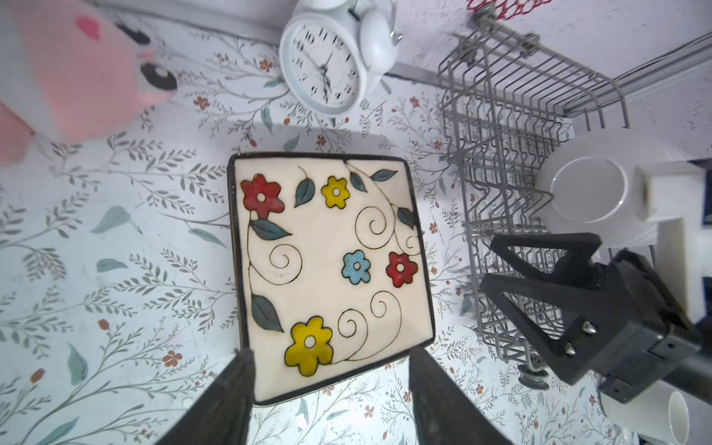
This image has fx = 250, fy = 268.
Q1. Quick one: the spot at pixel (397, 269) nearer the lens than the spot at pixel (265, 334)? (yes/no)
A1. No.

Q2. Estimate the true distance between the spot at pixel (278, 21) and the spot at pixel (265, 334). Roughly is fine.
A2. 0.37 metres.

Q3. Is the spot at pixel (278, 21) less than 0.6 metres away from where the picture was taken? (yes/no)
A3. Yes.

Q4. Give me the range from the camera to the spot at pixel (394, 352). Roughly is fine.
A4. 0.27 metres.

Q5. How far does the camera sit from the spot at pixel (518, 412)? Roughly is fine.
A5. 0.40 metres.

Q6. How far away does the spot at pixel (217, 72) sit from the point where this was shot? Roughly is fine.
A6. 0.29 metres.

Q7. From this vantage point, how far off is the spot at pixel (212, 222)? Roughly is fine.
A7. 0.27 metres.

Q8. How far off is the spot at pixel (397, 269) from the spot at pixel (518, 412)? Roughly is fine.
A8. 0.34 metres.

